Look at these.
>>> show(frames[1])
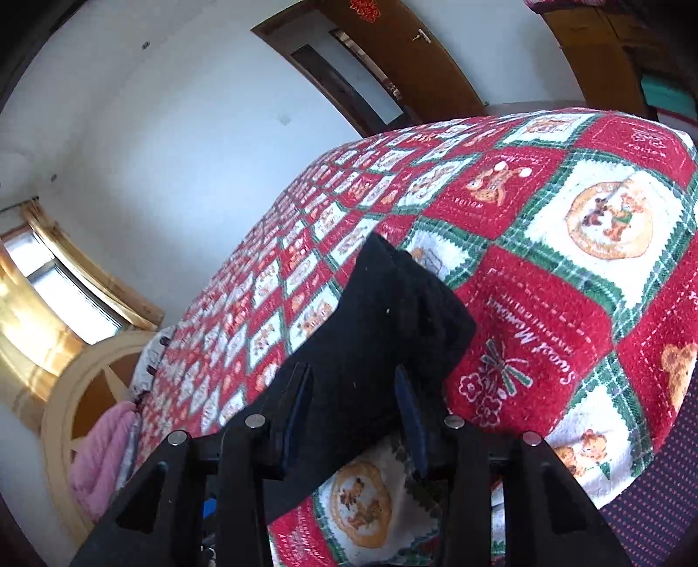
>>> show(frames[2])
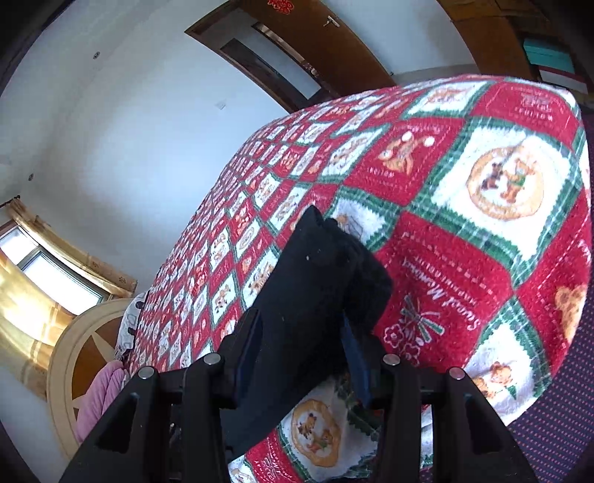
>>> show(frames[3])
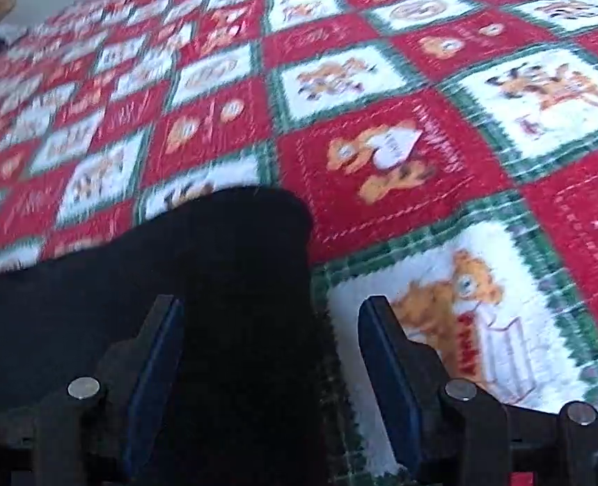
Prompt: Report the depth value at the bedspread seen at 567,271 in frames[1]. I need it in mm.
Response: 86 millimetres

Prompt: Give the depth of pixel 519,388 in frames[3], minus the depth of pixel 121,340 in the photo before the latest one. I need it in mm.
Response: -923 millimetres

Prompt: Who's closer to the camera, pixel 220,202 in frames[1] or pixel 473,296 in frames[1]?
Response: pixel 473,296 in frames[1]

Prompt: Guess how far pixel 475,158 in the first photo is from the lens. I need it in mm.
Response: 209 millimetres

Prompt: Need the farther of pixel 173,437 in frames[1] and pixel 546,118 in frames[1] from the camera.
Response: pixel 546,118 in frames[1]

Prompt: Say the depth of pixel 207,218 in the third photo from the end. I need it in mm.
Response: 2146 millimetres

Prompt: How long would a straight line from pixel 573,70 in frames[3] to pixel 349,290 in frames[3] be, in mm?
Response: 167 millimetres

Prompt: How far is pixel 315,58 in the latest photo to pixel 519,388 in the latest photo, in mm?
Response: 271 millimetres

